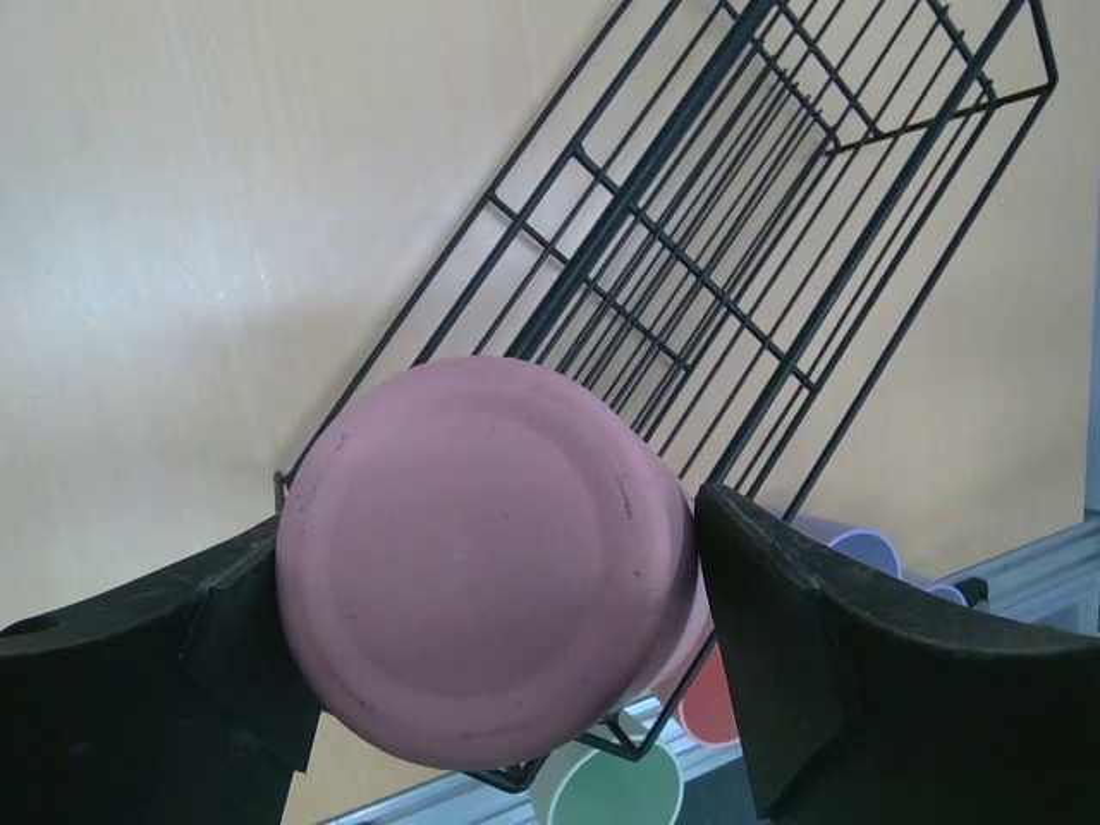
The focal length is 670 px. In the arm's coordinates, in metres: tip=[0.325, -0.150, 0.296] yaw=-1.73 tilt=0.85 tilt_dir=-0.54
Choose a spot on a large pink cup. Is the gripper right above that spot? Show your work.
Large pink cup: at (487, 557)
Going straight down, the gripper lands at: (528, 495)
Gap right in the image: about -0.021 m
Gap up in the image: about 0.000 m
Image right, in the arm's axes = (cos(yaw), sin(yaw)) = (cos(-1.73), sin(-1.73)) = (-0.159, -0.987)
Image up, in the arm's axes = (-sin(yaw), cos(yaw)) = (0.987, -0.159)
Move = gap right * image right + gap up * image up = -0.021 * (-0.159, -0.987) + 0.000 * (0.987, -0.159) = (0.003, 0.021) m
New position = tip + move = (0.325, -0.150) + (0.003, 0.021) = (0.328, -0.129) m
Distance to move = sqrt(0.003^2 + 0.021^2) = 0.021 m
Lined up (within 0.02 m)? 0.021 >= 0.02, so no
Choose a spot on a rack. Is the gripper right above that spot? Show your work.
Rack: at (750, 181)
Going straight down, the gripper lands at: (528, 495)
Gap right in the image: about 0.282 m
Gap up in the image: about 0.151 m
Image right, in the arm's axes = (cos(yaw), sin(yaw)) = (cos(-1.73), sin(-1.73)) = (-0.159, -0.987)
Image up, in the arm's axes = (-sin(yaw), cos(yaw)) = (0.987, -0.159)
Move = gap right * image right + gap up * image up = 0.282 * (-0.159, -0.987) + 0.151 * (0.987, -0.159) = (0.104, -0.302) m
New position = tip + move = (0.325, -0.150) + (0.104, -0.302) = (0.429, -0.452) m
Distance to move = sqrt(0.104^2 + (-0.302)^2) = 0.319 m
Lined up (within 0.02 m)? 0.319 >= 0.02, so no
